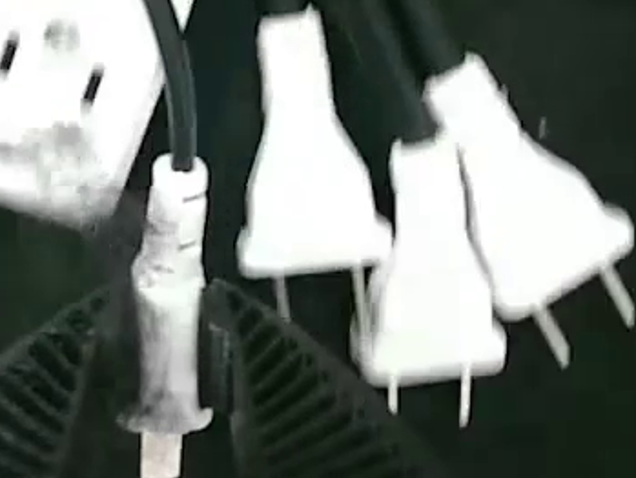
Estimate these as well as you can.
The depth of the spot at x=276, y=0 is 12 centimetres.
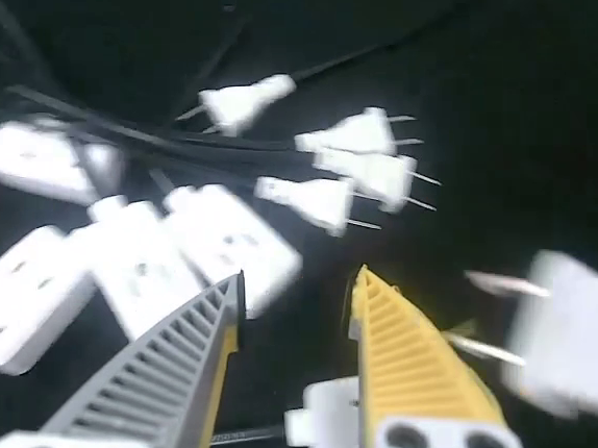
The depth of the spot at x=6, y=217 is 20 centimetres.
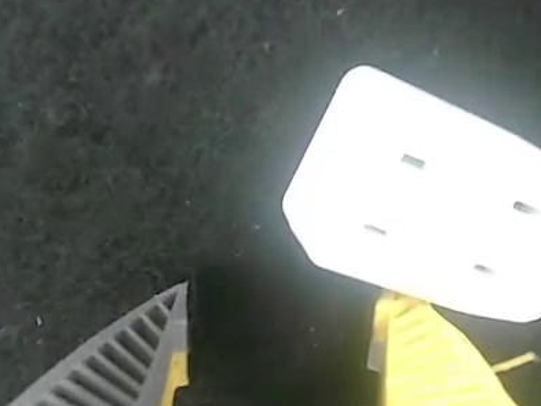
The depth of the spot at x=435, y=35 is 10 centimetres.
